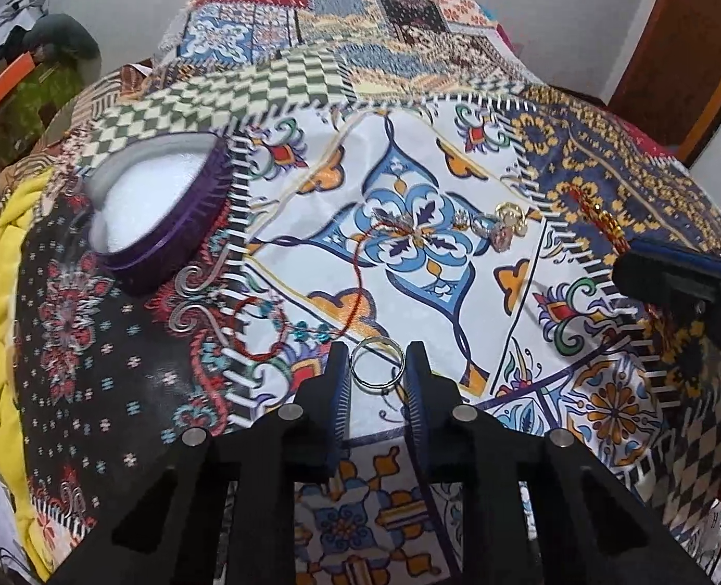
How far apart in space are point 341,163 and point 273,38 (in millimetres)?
443

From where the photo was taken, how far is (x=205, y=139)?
16.1 centimetres

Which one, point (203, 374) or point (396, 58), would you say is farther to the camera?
point (396, 58)

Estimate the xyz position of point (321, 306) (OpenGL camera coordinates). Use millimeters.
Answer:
(-18, -7, -148)

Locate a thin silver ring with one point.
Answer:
(377, 365)

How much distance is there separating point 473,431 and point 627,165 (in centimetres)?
23.8

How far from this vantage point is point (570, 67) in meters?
1.264

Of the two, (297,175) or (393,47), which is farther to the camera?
(393,47)

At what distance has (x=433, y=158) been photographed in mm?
188

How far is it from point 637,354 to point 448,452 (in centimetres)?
13.4

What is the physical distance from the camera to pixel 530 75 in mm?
445

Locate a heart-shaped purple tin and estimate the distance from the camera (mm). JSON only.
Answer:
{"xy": [162, 221], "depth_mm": 129}

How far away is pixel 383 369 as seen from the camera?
0.440 ft

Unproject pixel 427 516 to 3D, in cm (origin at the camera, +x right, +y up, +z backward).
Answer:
(2.4, -8.7, -9.9)

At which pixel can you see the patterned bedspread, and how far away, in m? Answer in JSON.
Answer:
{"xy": [326, 270], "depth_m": 0.157}

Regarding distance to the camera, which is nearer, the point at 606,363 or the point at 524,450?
the point at 524,450

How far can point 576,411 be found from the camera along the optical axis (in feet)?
0.401

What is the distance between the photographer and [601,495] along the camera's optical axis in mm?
41

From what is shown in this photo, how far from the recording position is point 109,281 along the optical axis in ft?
0.493

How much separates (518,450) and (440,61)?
578mm
